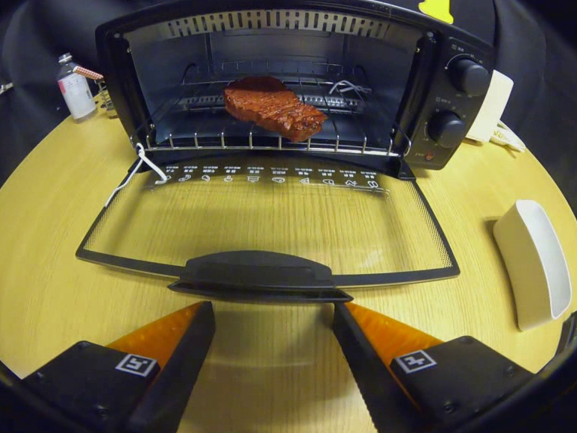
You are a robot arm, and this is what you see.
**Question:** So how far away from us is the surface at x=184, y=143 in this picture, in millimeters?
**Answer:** 193 mm

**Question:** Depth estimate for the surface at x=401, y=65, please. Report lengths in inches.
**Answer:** 5.9 in

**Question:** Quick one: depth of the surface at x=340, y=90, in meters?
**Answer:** 0.257 m

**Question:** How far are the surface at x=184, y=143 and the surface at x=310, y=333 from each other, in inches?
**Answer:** 7.9 in

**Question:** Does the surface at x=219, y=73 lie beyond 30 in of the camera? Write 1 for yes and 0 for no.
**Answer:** 0

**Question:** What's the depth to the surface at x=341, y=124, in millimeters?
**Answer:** 246 mm

